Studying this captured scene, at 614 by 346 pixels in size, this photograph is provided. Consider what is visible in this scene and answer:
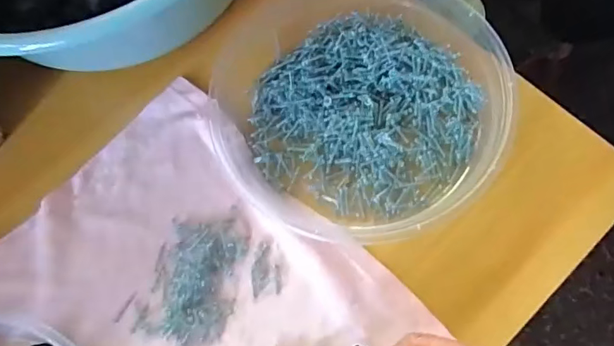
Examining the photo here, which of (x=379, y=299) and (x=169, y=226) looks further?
(x=169, y=226)

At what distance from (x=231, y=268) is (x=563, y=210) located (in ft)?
0.759

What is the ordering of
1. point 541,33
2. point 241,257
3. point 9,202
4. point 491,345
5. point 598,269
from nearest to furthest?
point 491,345, point 241,257, point 9,202, point 598,269, point 541,33

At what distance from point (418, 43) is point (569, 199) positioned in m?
0.157

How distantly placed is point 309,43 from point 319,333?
0.687 ft

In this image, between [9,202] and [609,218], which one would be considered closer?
[609,218]

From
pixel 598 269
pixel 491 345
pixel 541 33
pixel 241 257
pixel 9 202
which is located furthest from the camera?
pixel 541 33

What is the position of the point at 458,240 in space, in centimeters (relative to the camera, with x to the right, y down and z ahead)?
(10.2, 4.5, 30.8)

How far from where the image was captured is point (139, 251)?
343mm

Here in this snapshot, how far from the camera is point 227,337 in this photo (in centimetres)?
31.4

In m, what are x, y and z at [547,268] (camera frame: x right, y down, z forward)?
(0.159, 0.063, 0.296)

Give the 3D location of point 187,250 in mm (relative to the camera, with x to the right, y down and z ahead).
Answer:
(-81, 54, 336)

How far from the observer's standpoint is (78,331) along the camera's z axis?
0.330m

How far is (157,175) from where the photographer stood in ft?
1.184

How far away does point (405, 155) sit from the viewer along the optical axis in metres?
0.332

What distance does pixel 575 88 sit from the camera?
880 mm

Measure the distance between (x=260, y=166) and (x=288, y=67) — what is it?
3.14 inches

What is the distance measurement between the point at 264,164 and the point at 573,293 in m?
0.675

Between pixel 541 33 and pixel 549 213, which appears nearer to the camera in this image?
pixel 549 213

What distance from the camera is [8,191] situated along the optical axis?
400mm

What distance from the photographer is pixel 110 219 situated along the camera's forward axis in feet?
1.160

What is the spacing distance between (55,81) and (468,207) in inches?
13.29

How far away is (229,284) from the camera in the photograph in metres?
0.324
